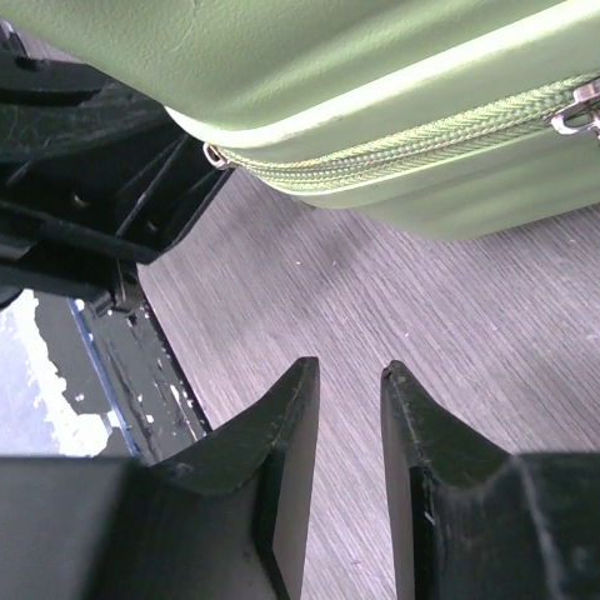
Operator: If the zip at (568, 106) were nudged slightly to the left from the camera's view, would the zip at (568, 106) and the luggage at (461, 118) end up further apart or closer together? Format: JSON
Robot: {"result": "closer together"}
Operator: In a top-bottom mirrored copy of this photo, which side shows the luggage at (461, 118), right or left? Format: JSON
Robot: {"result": "right"}
